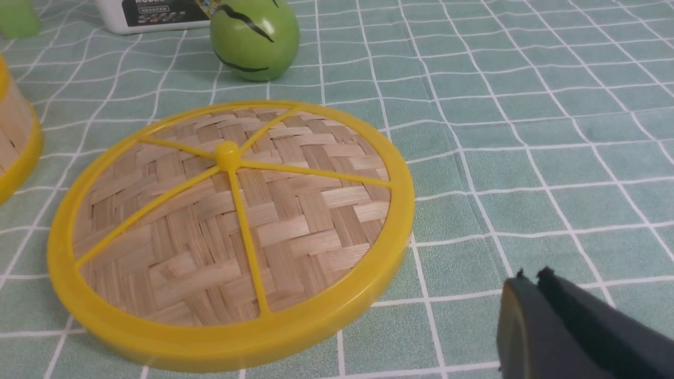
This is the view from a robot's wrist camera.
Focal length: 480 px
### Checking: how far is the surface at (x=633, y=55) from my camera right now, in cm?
Looking through the camera, the surface at (x=633, y=55) is about 42 cm away.

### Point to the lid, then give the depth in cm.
(x=231, y=231), 26 cm

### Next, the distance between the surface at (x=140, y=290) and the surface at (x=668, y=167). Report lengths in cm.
distance from the surface at (x=140, y=290) to the surface at (x=668, y=167) is roughly 33 cm

